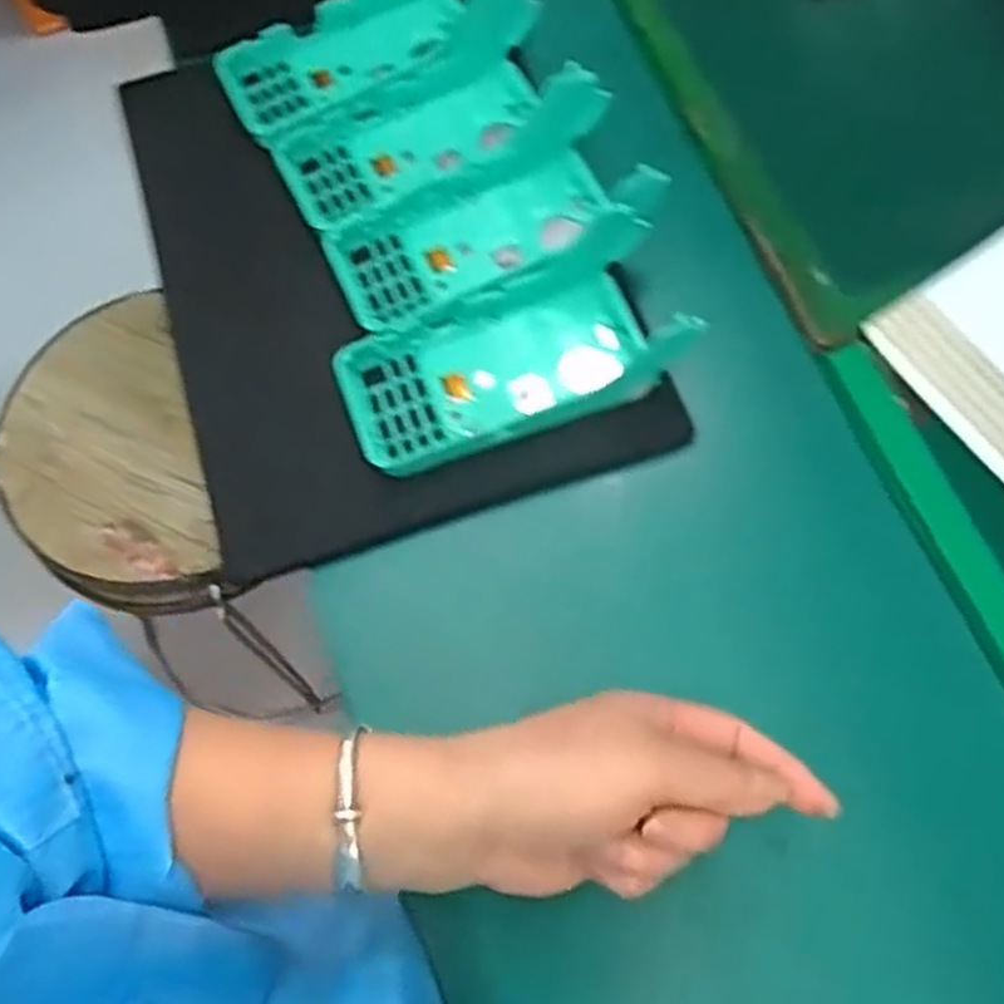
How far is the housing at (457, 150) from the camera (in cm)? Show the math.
Endpoints: (291, 196), (599, 81)
Physical size ≈ 18.9 cm
Size in pixels = √((599 - 291)² + (196 - 81)²) = 329 px
Focal length ≈ 930 px
Distance = focal length × physical size / size in pixels = 930 × 18.9 / 329 = 53.4 cm
